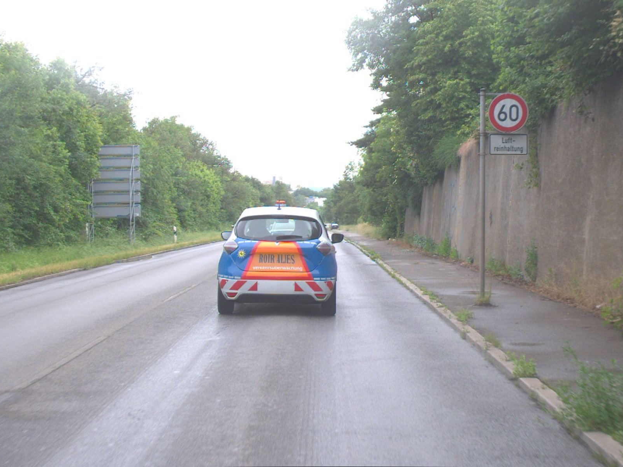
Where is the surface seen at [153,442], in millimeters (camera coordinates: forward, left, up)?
(8749, 1032, -1358)

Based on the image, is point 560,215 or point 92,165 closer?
point 560,215

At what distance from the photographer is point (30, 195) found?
47933 mm

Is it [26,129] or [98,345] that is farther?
[26,129]

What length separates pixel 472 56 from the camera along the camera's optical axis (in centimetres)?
4156

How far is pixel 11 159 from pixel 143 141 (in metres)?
31.0

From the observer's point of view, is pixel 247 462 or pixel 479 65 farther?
pixel 479 65

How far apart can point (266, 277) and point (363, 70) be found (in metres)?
31.9

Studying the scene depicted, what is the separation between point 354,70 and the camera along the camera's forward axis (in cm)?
4920

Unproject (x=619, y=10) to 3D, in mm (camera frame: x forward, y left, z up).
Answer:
(16535, -3829, 2758)

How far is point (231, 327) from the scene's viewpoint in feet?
58.8

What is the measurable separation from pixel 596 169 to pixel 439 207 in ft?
99.8

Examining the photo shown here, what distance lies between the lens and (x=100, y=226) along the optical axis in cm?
6101

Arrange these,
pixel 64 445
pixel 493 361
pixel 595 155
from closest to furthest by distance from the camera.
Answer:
pixel 64 445
pixel 493 361
pixel 595 155

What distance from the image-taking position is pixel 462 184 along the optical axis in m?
42.0

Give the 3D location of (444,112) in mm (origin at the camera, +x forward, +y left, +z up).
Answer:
(41746, -4155, 3762)

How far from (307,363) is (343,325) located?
14.5 ft

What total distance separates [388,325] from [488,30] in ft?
81.3

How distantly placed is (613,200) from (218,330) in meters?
6.24

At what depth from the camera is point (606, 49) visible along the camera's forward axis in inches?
705

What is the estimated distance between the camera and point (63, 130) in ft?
167

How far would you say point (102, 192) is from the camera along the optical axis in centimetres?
5943

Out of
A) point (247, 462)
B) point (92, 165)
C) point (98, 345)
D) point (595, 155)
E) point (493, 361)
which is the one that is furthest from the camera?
point (92, 165)
